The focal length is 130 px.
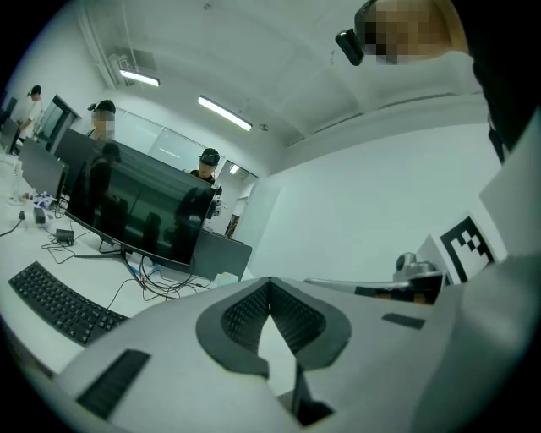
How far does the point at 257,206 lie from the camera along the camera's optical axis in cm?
303.2

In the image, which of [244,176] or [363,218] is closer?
[363,218]

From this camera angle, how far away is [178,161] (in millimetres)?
2226

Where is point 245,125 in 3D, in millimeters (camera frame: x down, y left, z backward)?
(-1699, 467, -2089)

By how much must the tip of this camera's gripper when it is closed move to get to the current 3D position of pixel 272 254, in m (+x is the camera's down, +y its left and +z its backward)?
(0.539, -0.027, -1.780)

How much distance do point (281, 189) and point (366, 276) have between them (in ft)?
6.440

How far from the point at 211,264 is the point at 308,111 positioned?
298.5cm

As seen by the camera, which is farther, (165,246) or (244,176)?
(244,176)

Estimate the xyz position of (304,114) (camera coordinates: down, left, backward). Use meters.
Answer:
(-2.110, -0.719, -2.202)

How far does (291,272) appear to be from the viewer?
4.815ft

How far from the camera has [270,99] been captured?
201.9cm

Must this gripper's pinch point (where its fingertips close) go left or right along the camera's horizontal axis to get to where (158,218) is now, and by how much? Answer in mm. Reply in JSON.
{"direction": "left", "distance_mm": 434}

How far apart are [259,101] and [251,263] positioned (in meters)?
3.357

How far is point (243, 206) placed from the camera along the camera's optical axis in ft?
10.510

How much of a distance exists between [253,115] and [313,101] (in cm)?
151.2

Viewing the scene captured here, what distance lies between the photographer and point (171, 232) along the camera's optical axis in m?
0.419

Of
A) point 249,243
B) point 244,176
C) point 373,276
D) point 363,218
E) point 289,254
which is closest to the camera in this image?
point 373,276

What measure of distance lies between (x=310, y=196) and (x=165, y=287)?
1741mm

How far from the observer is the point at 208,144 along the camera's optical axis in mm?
2474

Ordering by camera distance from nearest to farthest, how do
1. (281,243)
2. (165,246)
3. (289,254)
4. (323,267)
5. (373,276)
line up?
(165,246) < (373,276) < (323,267) < (289,254) < (281,243)

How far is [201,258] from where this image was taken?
0.581 metres

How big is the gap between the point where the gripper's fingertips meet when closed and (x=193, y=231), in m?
0.480

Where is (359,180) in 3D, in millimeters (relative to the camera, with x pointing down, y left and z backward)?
(-374, -957, -1176)

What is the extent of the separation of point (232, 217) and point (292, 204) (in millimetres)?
1762

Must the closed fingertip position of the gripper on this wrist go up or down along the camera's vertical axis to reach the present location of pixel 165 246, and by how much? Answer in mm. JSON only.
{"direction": "down", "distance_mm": 67}

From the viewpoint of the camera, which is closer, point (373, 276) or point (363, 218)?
point (373, 276)

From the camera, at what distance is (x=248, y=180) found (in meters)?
3.190
